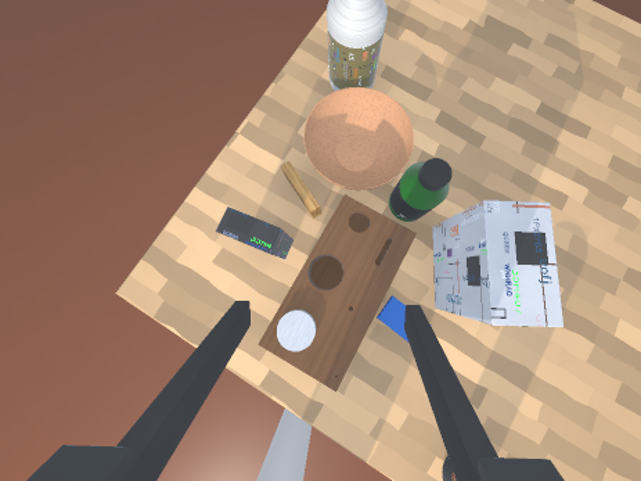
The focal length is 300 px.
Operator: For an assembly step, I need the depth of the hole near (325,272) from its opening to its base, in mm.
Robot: 36 mm.
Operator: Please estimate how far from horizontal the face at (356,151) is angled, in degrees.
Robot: 0°.
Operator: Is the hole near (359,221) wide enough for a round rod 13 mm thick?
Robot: Yes.
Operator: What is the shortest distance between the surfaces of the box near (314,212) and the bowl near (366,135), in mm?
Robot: 21 mm.
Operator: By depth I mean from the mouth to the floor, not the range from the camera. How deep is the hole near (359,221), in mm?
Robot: 12 mm.
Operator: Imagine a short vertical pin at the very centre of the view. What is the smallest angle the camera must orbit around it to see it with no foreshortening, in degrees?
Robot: 83°.
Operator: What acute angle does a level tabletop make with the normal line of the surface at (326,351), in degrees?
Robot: 90°.
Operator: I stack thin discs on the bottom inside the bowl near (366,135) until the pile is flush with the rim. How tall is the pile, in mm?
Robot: 49 mm.
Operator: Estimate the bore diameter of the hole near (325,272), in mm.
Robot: 38 mm.
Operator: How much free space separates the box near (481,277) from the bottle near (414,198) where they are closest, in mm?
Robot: 20 mm.
